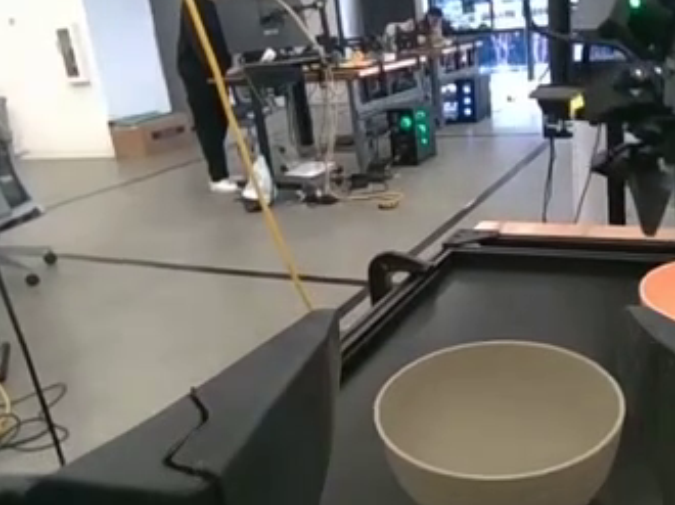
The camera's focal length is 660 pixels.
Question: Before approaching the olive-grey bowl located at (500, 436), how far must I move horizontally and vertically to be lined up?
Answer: Approximately 4.3 cm right and 24.1 cm down.

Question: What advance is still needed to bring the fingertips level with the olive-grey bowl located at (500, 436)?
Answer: 29.1 cm ahead.

